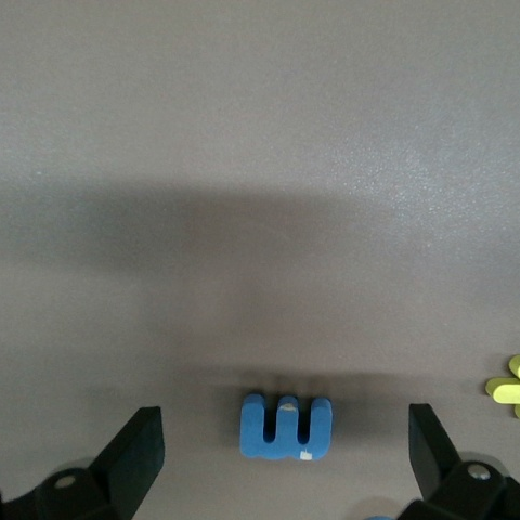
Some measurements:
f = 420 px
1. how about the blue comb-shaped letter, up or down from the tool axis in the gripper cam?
down
